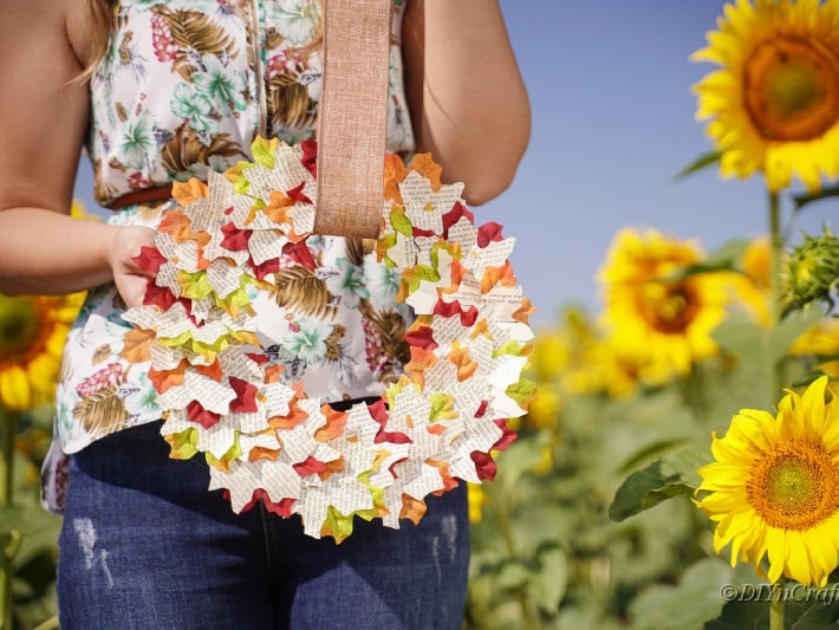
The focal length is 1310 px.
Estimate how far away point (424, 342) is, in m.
1.121
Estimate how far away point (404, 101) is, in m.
1.209
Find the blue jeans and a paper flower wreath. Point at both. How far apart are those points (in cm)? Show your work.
Blue jeans: pixel (239, 557), depth: about 111.2 cm
Paper flower wreath: pixel (275, 411), depth: about 107.1 cm
Gap across the image: about 13.2 cm
Depth gap = 111.2 - 107.1 = 4.1 cm
Distance = sqrt(gap across the image^2 + depth gap^2) = sqrt(13.2^2 + 4.1^2) = 13.8 cm
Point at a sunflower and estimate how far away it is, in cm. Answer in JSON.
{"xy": [802, 486], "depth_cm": 111.7}
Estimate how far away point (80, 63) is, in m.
1.174
